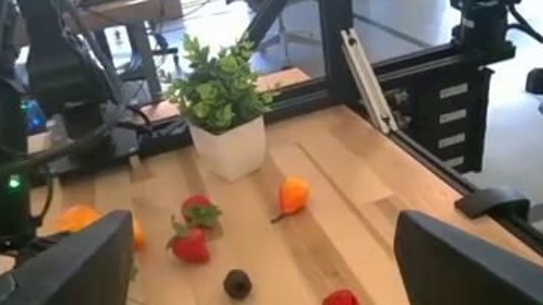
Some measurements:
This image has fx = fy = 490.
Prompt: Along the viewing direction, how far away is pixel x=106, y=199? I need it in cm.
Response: 57.0 cm

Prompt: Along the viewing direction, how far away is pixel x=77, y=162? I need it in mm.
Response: 630 mm

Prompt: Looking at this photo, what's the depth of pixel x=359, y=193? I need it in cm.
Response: 51.2 cm

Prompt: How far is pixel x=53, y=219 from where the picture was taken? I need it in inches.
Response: 21.6 in

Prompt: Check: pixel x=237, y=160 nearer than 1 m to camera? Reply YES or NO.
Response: YES

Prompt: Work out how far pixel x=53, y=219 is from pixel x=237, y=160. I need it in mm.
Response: 228 mm

